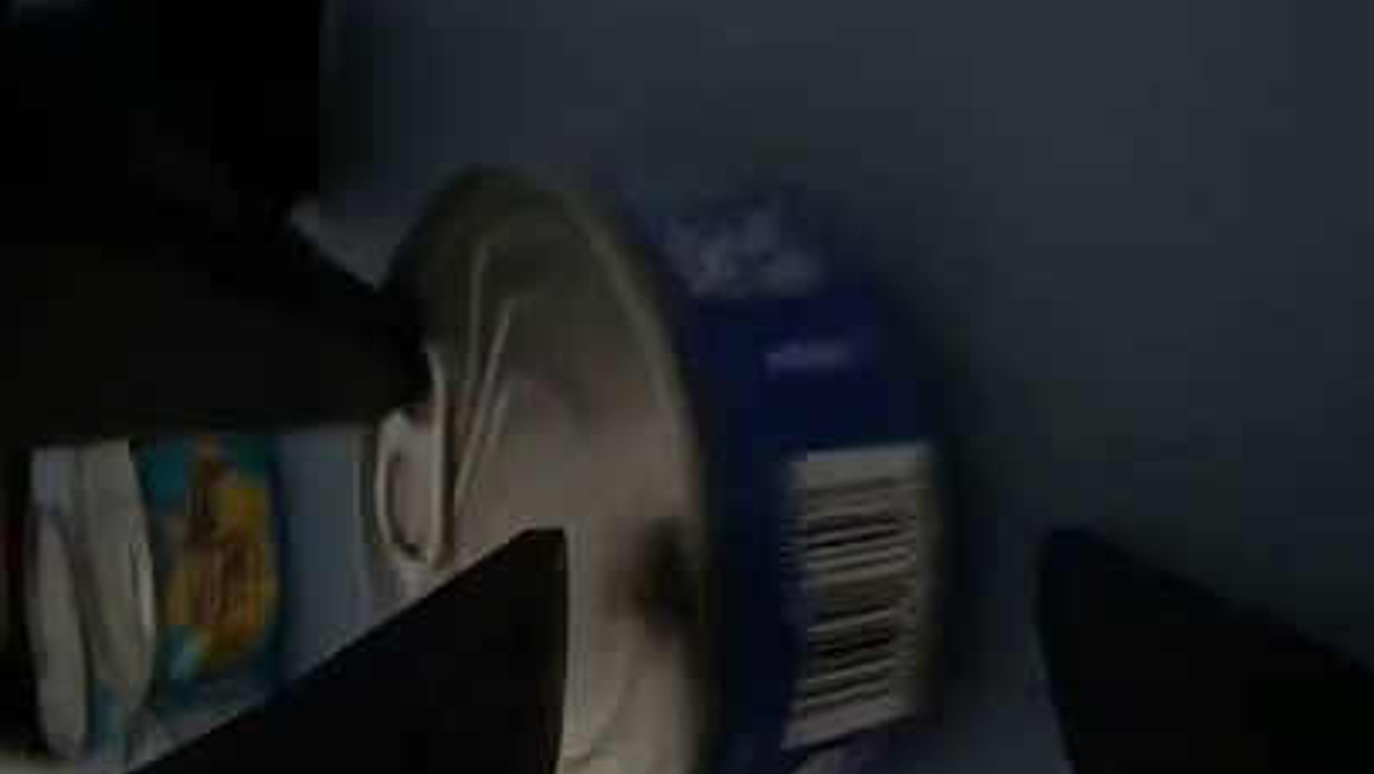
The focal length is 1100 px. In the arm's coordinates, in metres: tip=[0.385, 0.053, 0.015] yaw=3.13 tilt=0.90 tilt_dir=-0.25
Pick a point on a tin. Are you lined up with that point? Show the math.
Tin: at (673, 412)
Going straight down, the gripper lands at: (812, 558)
Error right in the picture ≈ -0.006 m
Error up in the picture ≈ 0.015 m
Picture right, in the arm's axes = (cos(yaw), sin(yaw)) = (cos(3.13), sin(3.13)) = (-1.000, 0.012)
Picture up, in the arm's axes = (-sin(yaw), cos(yaw)) = (-0.012, -1.000)
Move = error right · picture right + error up · picture up = -0.006 · (-1.000, 0.012) + 0.015 · (-0.012, -1.000) = (0.006, -0.015) m
Goal = tip + move = (0.385, 0.053) + (0.006, -0.015) = (0.391, 0.038) m
Length of the move = √(0.006² + (-0.015)²) = 0.016 m
Lined up (within 0.02 m)? 0.016 < 0.02, so yes
